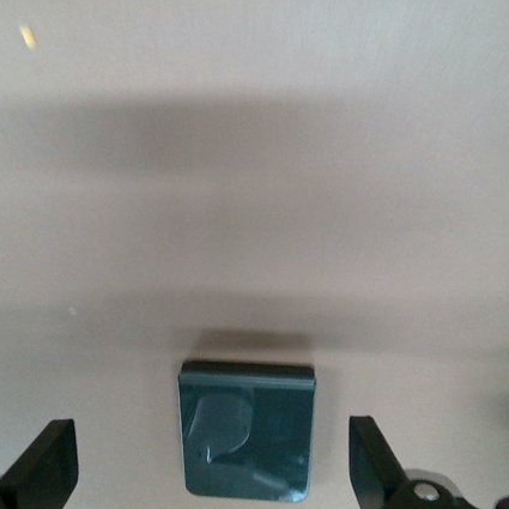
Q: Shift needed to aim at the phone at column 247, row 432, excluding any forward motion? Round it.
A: 1 centimeter right / 4 centimeters down.
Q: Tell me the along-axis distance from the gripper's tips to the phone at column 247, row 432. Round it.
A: 8 centimeters.
